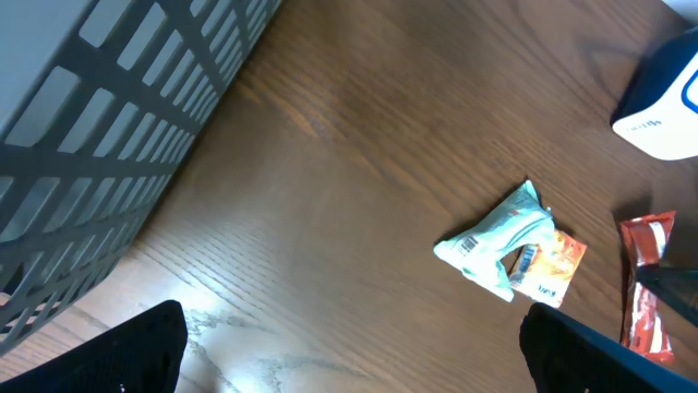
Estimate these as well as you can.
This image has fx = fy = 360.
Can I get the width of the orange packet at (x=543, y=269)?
Roughly 5.4 cm.
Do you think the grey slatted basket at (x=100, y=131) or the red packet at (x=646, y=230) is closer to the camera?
The grey slatted basket, I think.
